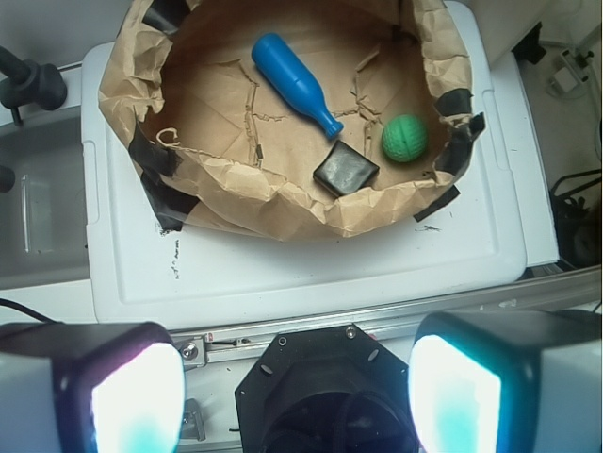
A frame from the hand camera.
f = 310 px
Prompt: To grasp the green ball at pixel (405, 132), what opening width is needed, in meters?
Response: 0.039 m.

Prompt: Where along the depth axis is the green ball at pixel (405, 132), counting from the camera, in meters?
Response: 0.265 m.

